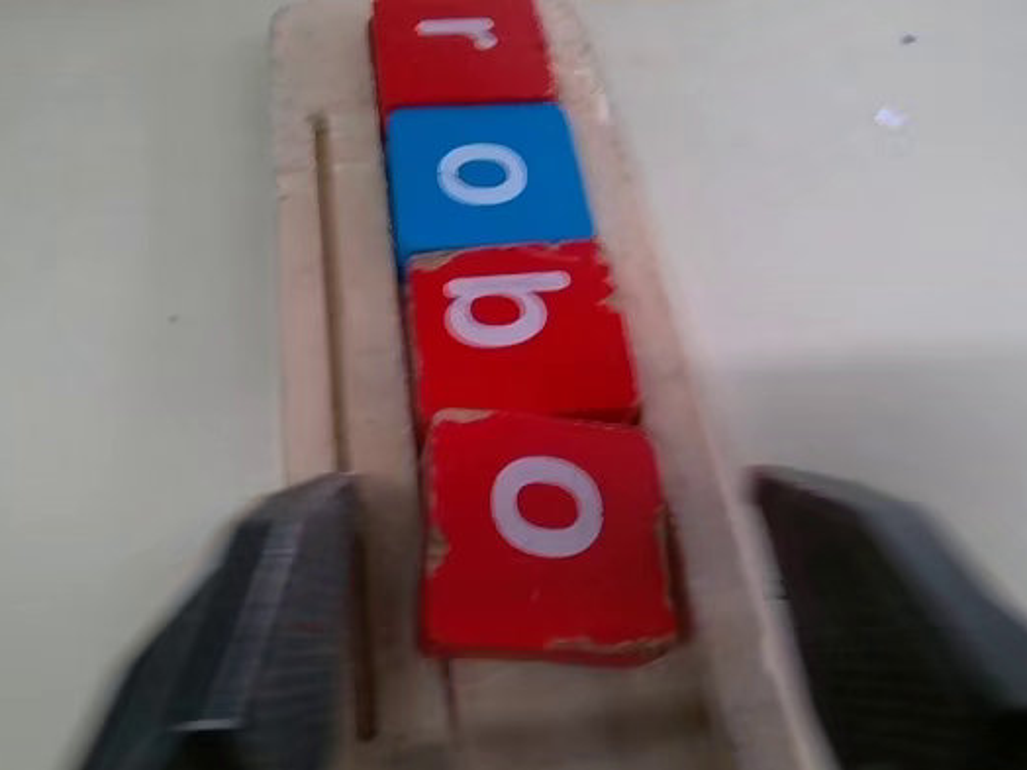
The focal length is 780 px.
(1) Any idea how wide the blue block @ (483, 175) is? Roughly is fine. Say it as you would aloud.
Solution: Three centimetres.
